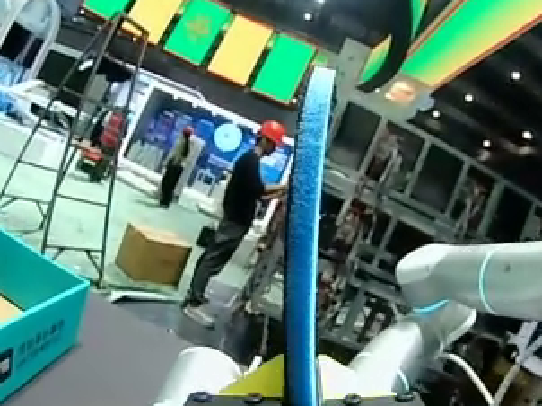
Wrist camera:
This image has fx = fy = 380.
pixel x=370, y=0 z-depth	511.3 cm
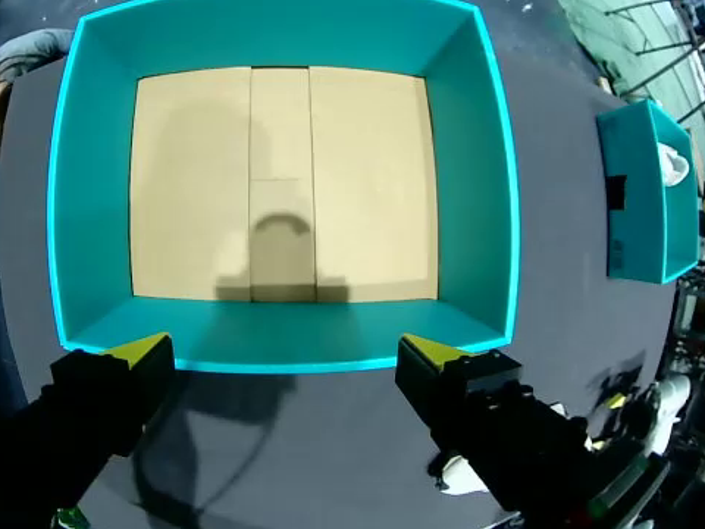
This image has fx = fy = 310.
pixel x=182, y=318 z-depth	25.4 cm
